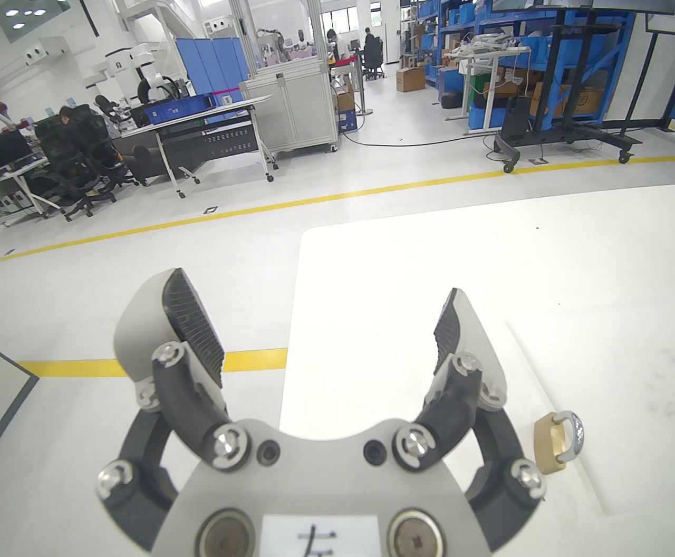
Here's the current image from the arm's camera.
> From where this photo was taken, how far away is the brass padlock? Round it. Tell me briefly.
Roughly 19 centimeters.
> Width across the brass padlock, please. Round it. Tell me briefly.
Looks like 4 centimeters.
